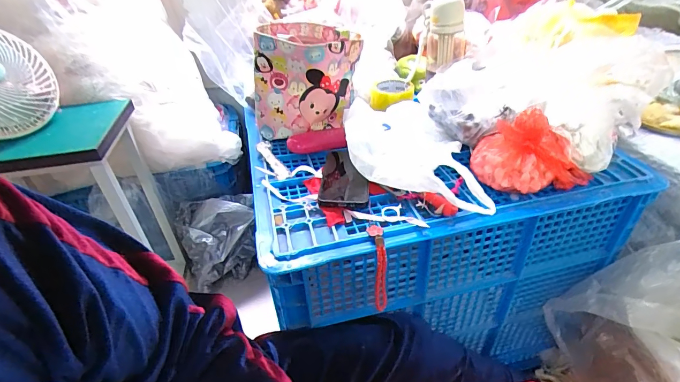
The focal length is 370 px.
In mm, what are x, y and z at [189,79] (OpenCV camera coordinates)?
(-408, -301, 998)

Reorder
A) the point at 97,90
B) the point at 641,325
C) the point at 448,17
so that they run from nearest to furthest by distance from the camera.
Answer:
the point at 641,325 < the point at 448,17 < the point at 97,90

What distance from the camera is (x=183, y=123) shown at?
0.92m

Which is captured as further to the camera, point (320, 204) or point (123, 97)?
point (123, 97)

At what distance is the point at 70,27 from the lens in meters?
0.80

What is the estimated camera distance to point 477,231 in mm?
561

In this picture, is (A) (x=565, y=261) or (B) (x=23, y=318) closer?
(B) (x=23, y=318)

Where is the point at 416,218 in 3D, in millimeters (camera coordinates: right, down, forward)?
(115, 41, 554)

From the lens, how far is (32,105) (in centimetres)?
70.5

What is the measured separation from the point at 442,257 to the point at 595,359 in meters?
0.33

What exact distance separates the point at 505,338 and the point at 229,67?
0.85 metres

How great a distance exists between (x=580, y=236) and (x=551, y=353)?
321 mm

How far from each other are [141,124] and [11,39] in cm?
26.3

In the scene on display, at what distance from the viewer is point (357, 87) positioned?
2.867 feet

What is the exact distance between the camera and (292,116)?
0.73 meters

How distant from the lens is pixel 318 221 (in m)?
0.55

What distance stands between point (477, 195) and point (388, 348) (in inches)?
10.23

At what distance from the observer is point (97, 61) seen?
32.05 inches

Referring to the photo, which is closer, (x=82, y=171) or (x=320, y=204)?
(x=320, y=204)

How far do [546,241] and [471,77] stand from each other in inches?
11.66

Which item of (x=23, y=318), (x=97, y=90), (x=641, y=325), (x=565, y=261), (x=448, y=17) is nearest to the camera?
(x=23, y=318)

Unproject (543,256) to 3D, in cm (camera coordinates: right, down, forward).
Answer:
(34.9, 11.1, 63.1)

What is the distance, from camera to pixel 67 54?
31.07 inches
